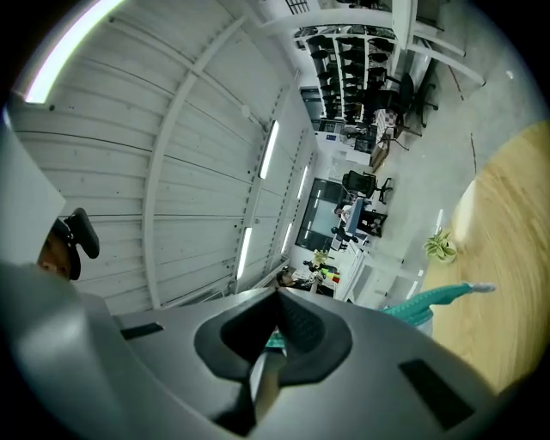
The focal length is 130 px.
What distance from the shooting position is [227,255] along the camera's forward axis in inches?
109.40

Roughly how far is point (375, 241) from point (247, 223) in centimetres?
290.2

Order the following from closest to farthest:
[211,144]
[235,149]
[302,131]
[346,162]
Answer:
1. [211,144]
2. [235,149]
3. [302,131]
4. [346,162]

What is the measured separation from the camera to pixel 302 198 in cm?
488.2

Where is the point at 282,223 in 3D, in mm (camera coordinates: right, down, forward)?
(174, -9, 4618)

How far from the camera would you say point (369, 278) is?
0.99 meters

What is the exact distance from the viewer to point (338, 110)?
2172mm

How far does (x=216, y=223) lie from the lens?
88.11 inches

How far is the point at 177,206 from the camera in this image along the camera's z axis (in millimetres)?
1521

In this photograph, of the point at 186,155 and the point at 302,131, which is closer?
the point at 186,155

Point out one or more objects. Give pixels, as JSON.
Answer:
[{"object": "pouch", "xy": [425, 301]}]

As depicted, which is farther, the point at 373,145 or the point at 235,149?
the point at 373,145

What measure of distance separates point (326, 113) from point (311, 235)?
414.1 cm

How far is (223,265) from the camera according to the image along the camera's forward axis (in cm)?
277.0

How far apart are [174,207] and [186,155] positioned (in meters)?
0.70

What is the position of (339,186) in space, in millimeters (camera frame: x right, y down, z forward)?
(2436, -1456, 4693)

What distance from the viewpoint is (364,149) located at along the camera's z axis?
4207 mm

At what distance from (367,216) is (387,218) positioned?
53.5 centimetres
